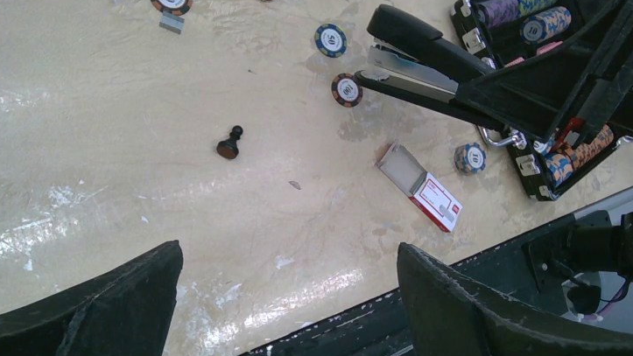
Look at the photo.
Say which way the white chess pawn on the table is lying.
The pawn is black rather than white, and it is lying on its side with its head pointing towards the top of the photo.
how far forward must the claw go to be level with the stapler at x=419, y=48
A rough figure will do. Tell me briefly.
To be level with the stapler at x=419, y=48, the gripper must still advance 22 centimeters.
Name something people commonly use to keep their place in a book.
A bookmark
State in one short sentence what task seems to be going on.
A robot gripper seems to be moving a stapler over a table of scattered game pieces.
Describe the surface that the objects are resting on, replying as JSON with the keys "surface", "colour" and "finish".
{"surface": "tabletop", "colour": "beige", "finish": "shiny, with marks and smudges"}
